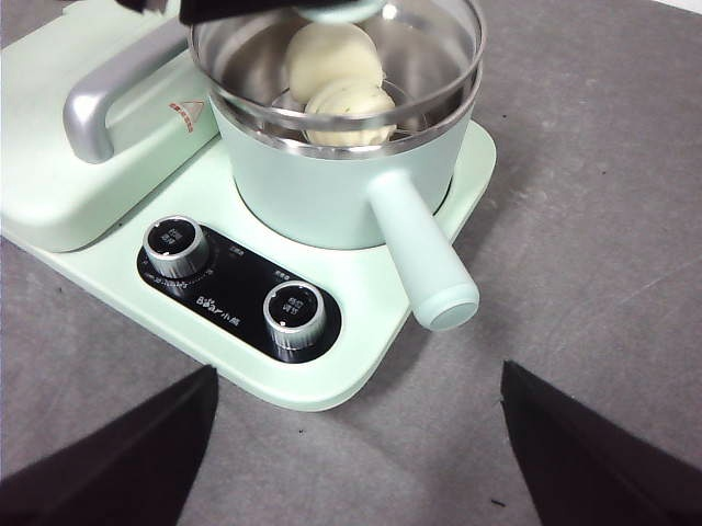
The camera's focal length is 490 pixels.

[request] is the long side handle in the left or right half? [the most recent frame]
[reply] Left.
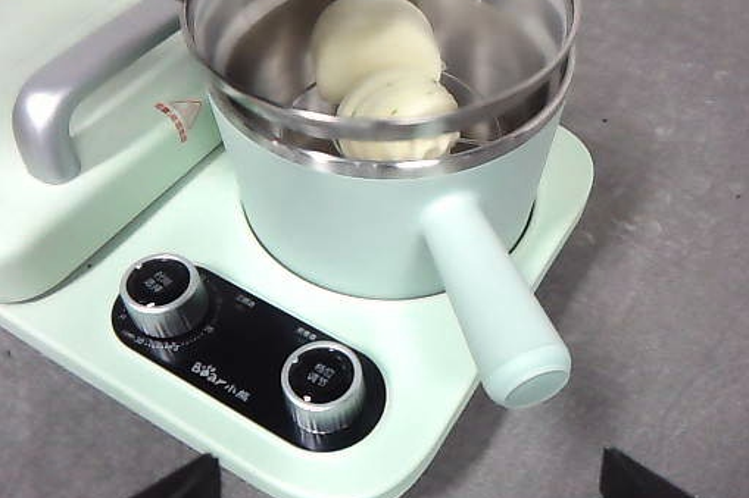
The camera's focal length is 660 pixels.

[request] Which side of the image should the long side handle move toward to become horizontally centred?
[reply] Right.
